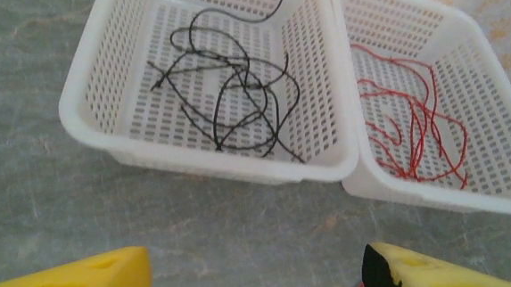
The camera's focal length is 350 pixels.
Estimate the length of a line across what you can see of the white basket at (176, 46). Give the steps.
True span ~ 26.5 cm
Endpoints: (84, 32), (343, 72)
Apparent span = sqrt((343 - 84)**2 + (72 - 32)**2) = 262 px
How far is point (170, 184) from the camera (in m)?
0.37
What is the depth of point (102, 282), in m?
0.07
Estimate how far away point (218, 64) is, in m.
0.47
